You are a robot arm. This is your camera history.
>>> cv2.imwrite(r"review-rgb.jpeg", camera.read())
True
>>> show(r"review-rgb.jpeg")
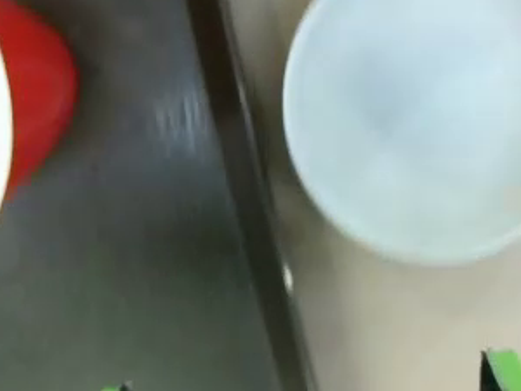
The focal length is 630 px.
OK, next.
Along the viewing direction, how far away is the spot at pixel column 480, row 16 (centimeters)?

24.2

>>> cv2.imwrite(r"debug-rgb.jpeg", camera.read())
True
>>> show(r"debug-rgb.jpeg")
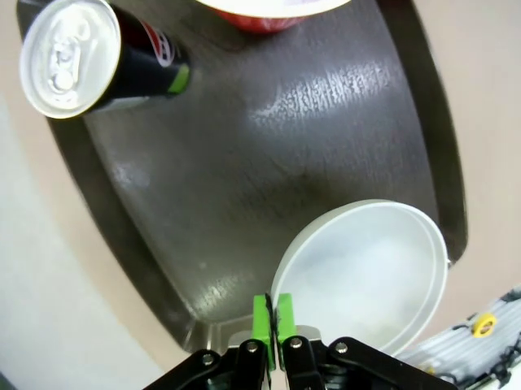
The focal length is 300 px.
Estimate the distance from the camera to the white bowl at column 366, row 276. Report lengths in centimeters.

17.5

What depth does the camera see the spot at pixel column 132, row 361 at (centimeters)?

30.1

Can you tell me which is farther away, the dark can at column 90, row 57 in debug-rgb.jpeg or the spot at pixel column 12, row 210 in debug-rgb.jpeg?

spot at pixel column 12, row 210 in debug-rgb.jpeg

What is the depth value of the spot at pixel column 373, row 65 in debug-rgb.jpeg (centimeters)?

20.5

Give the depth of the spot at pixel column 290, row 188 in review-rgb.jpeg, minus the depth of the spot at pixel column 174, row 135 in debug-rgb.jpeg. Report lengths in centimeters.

4.9

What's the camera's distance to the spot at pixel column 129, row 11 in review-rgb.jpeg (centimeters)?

24.6

